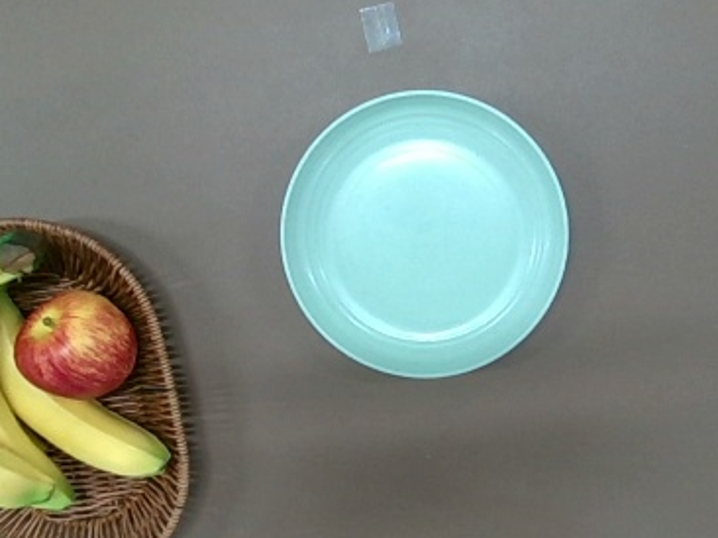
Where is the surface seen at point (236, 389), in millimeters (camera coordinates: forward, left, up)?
(578, 92, -92)

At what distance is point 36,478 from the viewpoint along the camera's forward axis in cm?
52.4

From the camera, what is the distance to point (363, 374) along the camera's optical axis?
0.565 metres

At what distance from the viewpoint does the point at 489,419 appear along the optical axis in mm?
557

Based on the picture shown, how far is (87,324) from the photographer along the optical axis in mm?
523

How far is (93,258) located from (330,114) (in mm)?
196

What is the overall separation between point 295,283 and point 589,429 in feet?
0.789

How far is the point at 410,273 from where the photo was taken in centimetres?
54.5

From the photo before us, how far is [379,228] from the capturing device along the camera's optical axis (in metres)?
0.545

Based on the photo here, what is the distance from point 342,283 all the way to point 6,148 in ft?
0.879

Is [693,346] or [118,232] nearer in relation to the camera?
[693,346]

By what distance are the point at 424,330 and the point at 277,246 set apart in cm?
12.4

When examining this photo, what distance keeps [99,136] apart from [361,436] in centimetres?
29.3

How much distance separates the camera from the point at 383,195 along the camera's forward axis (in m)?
0.542

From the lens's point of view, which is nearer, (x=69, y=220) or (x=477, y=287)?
(x=477, y=287)

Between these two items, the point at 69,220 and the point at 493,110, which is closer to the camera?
the point at 493,110

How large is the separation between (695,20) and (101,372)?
0.469 m

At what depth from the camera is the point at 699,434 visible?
1.771 ft

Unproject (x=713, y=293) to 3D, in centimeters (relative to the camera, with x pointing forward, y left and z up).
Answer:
(52.8, -25.2, -1.7)

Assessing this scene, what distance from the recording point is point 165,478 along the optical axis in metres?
0.571

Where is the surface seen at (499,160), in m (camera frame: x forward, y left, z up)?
(0.528, -0.098, 0.075)
